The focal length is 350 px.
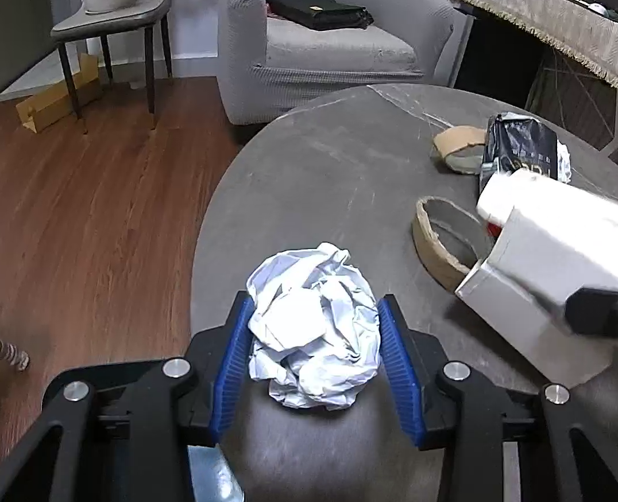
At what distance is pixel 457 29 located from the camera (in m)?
1.211

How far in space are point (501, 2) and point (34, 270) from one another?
1790 mm

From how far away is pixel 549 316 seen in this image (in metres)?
0.116

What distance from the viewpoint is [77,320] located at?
0.653m

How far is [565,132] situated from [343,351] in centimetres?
42.2

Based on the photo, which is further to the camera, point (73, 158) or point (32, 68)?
point (32, 68)

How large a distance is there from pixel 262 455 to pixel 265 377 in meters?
0.038

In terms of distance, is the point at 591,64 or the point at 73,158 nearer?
the point at 591,64

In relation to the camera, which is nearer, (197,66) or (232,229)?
(232,229)

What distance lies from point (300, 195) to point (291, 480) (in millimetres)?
151

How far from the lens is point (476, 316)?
0.530ft

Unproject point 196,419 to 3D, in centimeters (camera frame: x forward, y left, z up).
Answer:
(6.8, 2.4, -3.7)

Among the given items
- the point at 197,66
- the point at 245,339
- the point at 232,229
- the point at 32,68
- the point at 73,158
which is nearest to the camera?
the point at 245,339

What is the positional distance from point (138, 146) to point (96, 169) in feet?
0.568

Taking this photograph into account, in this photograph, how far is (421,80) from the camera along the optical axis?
1.013 meters

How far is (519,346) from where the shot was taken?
13.3 cm

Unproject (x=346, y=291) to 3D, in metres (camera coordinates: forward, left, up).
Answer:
(0.120, -0.013, -0.014)

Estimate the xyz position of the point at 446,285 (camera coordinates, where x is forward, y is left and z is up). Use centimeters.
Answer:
(16.9, -6.9, -1.9)

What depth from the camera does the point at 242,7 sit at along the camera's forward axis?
69.5 centimetres

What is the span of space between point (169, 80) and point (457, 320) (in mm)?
1666

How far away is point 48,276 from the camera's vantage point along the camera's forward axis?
27.81 inches

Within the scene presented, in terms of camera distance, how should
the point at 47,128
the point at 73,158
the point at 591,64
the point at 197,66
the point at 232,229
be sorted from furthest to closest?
1. the point at 197,66
2. the point at 47,128
3. the point at 73,158
4. the point at 591,64
5. the point at 232,229

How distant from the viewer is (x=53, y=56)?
1682 mm
